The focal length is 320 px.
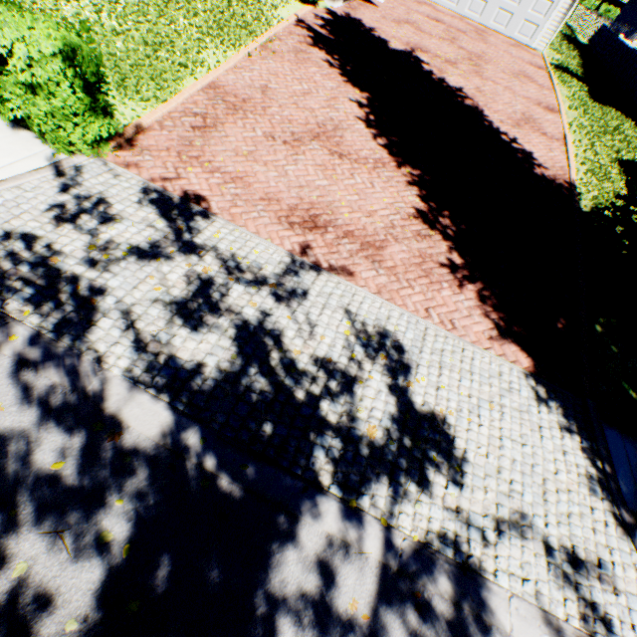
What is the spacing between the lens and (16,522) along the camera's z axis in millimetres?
2906

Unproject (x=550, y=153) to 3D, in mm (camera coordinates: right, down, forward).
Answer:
(7251, -5140, 9938)

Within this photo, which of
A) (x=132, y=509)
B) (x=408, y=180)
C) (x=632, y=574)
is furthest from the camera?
(x=408, y=180)

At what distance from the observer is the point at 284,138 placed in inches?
291

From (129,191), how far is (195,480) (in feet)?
16.3

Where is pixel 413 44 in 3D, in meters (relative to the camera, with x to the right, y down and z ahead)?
(3.62, -10.45, 12.14)

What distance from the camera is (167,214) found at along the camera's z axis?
5.53m

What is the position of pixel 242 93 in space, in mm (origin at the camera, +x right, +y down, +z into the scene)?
(-1894, -5607, 7922)

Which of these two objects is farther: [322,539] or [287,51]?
[287,51]

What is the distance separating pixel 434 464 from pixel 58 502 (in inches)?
165

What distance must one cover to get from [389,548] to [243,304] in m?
3.63

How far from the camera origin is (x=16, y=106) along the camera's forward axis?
17.7ft

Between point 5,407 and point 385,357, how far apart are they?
183 inches

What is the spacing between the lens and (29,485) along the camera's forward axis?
3070mm

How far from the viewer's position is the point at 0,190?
486 centimetres

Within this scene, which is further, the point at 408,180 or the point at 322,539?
the point at 408,180

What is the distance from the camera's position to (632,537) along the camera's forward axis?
4.30m

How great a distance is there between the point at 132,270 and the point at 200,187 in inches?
93.8

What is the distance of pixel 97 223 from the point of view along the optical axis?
4.98 meters

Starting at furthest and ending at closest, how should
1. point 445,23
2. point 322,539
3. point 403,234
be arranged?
1. point 445,23
2. point 403,234
3. point 322,539

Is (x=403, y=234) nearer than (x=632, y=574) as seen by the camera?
No

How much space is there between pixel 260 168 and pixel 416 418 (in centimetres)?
574

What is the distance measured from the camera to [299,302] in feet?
17.0
